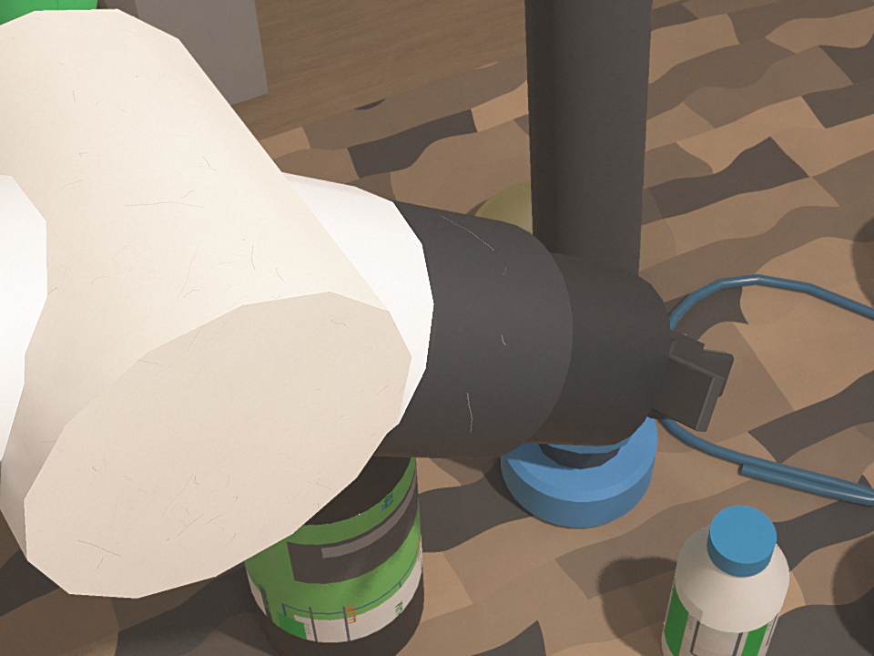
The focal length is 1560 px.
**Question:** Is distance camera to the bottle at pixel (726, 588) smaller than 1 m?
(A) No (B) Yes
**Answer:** (B)

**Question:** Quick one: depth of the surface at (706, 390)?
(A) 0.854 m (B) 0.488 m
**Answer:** (B)

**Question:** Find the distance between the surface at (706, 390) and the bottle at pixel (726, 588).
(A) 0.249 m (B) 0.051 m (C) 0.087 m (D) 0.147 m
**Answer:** (A)

